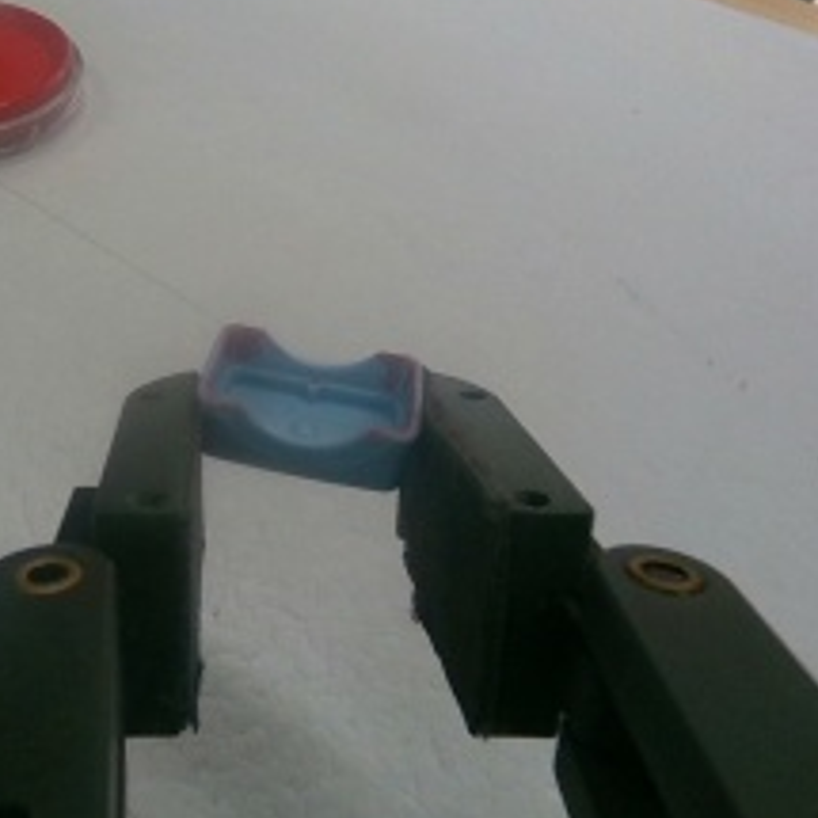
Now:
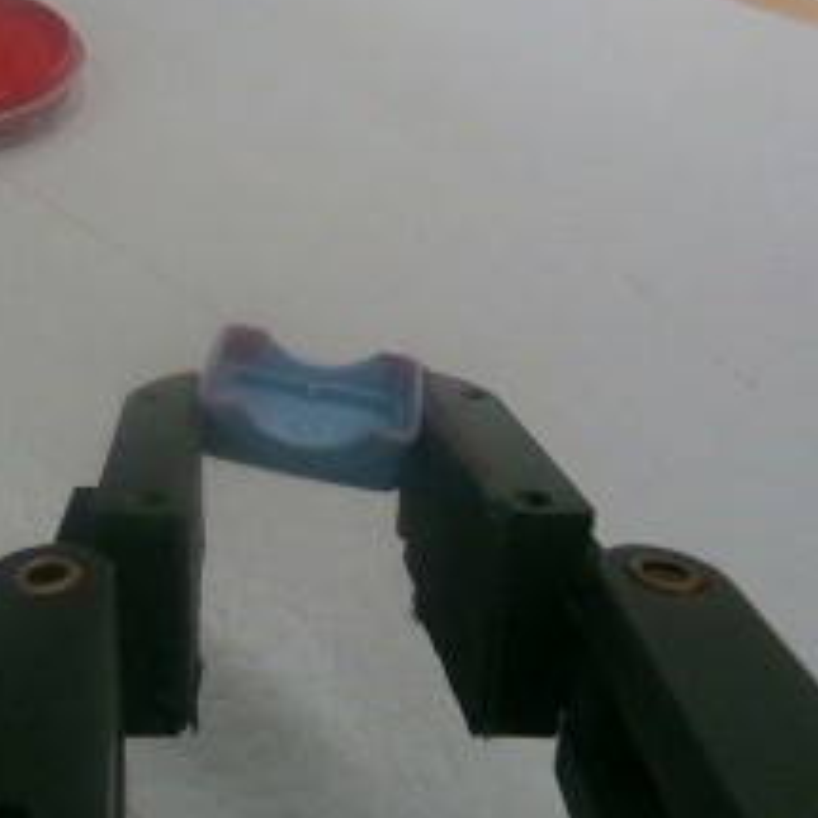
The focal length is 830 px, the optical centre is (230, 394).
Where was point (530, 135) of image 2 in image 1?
[524, 141]
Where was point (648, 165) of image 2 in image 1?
[641, 170]
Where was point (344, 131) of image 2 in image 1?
[339, 138]
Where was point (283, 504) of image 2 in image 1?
[277, 506]
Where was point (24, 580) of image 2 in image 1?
on the gripper
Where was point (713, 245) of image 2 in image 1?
[705, 249]
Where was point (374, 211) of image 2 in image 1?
[369, 217]
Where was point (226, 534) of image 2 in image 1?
[220, 536]
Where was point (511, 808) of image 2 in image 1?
[501, 804]
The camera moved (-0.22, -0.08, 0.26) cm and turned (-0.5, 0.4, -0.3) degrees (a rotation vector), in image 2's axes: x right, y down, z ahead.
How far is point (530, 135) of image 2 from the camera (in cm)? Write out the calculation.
In image 1: (524, 141)
Lens distortion: small
With the camera's turn undone = (524, 141) rotated by (0.5, -0.4, 0.3) degrees = (520, 135)
Shift in x = 520 - 530 = -10 px
Pixels from centre = 520 - 230 = 290 px
Depth = (focal length × move right - pixels from centre × move ahead) / shift = (830 × (-0.22) - 290 × 0.26) / (-10) = (-182.6 - 75.4) / (-10) = -258 / (-10) = 25.8 cm
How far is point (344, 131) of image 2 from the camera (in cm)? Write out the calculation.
In image 1: (339, 138)
Lens distortion: small
With the camera's turn undone = (339, 138) rotated by (0.5, -0.4, 0.3) degrees = (335, 131)
Shift in x = 335 - 344 = -9 px, too small to triangulate
Depth by eye ≈ 25.4 cm
